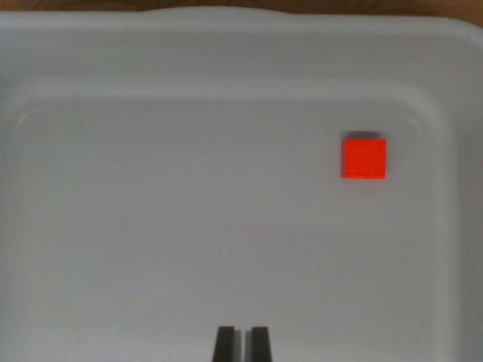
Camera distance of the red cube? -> 516 millimetres
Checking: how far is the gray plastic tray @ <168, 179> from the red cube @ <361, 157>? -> 220 millimetres
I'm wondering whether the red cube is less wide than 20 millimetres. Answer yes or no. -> no
